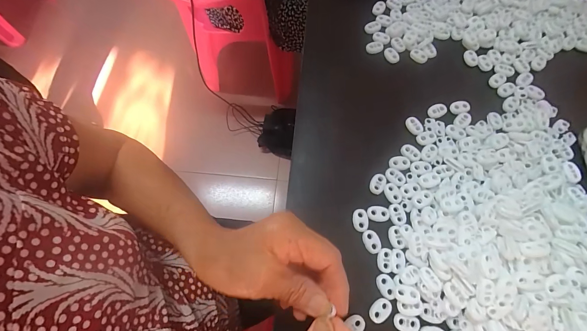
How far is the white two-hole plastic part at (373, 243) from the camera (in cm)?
27.6
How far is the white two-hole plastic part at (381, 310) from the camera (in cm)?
25.3
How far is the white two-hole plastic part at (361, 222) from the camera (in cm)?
28.4
